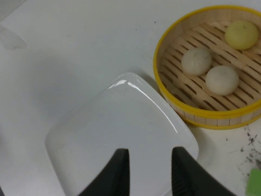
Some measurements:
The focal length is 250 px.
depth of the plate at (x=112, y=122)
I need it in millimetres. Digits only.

487

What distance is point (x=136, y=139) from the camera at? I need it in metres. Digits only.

0.455

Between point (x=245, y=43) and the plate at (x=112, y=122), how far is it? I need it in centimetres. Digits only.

28.2

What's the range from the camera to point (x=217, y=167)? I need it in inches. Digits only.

15.5

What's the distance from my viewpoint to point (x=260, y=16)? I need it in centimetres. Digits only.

42.1

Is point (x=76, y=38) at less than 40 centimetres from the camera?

nope

